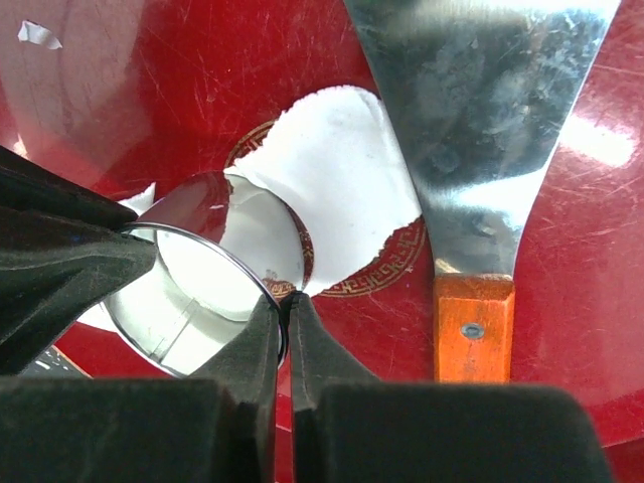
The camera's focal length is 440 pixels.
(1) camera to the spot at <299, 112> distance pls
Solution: ~4.8 inches
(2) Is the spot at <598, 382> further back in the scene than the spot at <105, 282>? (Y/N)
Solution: Y
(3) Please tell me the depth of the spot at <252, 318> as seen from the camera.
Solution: ~4.6 inches
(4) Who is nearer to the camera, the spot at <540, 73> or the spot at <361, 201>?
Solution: the spot at <540, 73>
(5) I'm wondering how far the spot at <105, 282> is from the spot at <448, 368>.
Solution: ~4.4 inches
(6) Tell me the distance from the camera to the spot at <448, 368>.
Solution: ~5.7 inches
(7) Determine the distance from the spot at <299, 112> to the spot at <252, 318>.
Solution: ~2.3 inches
